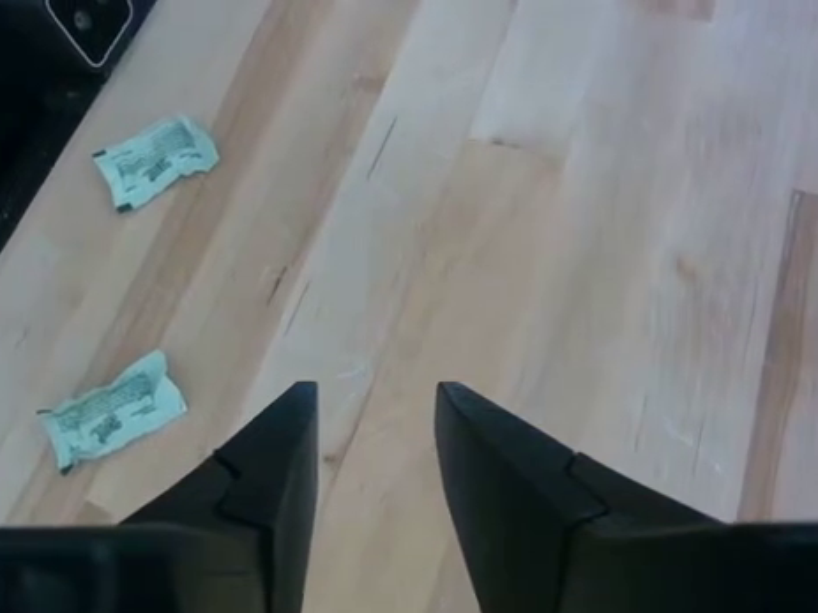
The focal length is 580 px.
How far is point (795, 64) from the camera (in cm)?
24.8
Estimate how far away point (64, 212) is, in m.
0.27
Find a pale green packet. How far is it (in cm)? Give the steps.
Position in the image: (170, 152)
Edges: (108, 184), (209, 136)
Apparent size = √((209 - 108)² + (184 - 136)²) = 112 px
Actual size ≈ 5.1 cm
Distance = focal length · actual size / apparent size = 580 · 5.1 / 112 = 26.4 cm
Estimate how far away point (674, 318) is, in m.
0.22
